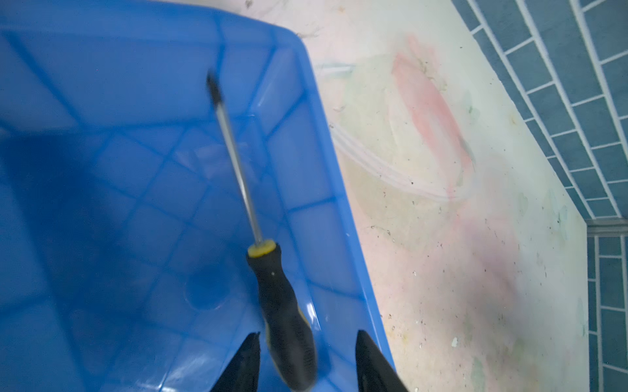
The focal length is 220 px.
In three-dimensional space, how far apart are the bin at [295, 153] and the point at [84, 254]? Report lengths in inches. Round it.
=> About 4 inches.
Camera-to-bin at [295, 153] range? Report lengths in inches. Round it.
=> 5 inches from the camera.
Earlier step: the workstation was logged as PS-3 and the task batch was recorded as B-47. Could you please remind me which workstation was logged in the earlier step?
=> Workstation PS-3.
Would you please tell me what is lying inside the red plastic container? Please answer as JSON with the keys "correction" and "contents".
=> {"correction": "The plastic container is blue, not red.", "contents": "a screwdriver"}
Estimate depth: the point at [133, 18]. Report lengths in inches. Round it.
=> The point at [133, 18] sits about 3 inches away.
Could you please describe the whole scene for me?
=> A blue plastic container holds a screwdriver with a black and yellow handle, and two dark gripper fingertips are visible at the bottom edge of the view. The container sits on a pale surface with pinkish and greenish stains. Blue-grey tiles with light grout lines are visible on the right.
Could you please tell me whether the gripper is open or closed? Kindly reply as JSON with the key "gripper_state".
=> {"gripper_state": "open"}
